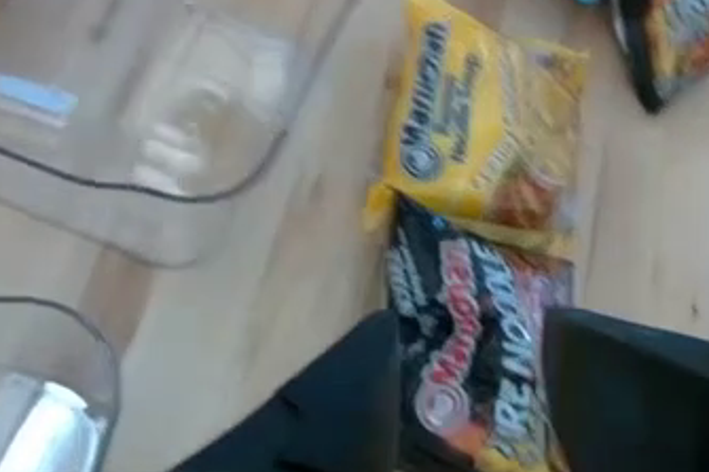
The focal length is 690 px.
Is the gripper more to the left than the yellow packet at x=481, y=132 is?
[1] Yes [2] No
1
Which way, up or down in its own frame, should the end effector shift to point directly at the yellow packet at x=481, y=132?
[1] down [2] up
1
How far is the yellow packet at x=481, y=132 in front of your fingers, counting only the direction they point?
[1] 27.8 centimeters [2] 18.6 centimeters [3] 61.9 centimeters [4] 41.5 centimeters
1
